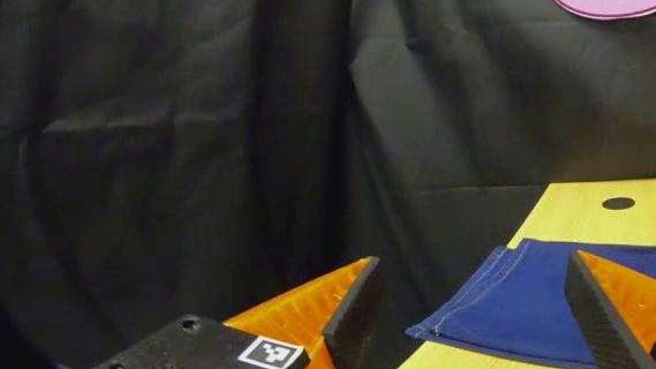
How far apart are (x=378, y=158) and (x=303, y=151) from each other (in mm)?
206

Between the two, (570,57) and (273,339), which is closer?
(273,339)

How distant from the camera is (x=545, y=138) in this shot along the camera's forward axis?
59.3 cm

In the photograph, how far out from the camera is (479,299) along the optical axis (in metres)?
0.316

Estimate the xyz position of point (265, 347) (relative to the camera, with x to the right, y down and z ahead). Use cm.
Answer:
(-1.9, 4.6, 8.5)

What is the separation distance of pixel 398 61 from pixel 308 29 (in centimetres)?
22.4

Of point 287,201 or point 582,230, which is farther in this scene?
point 287,201

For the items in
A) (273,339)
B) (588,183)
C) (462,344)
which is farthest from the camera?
(588,183)

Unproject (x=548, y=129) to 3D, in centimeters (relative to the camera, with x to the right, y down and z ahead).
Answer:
(40.1, -10.6, 58.3)

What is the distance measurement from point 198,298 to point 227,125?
35.1 cm

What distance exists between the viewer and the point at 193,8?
558 millimetres

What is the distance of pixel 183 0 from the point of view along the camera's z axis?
54.4cm

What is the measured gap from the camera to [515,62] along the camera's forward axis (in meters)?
0.586

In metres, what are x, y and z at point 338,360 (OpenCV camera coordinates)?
(-0.002, 0.058, 0.097)

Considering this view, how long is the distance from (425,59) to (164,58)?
539 millimetres

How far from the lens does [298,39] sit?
73.8 cm

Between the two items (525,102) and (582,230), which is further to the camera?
(525,102)

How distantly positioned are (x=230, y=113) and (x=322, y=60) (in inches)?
11.20

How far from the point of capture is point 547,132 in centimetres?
58.7

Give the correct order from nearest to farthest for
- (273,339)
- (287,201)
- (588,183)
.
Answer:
1. (273,339)
2. (588,183)
3. (287,201)

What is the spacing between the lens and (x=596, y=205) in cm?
44.3

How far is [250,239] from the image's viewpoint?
69.3cm

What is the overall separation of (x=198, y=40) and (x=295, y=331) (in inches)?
24.19
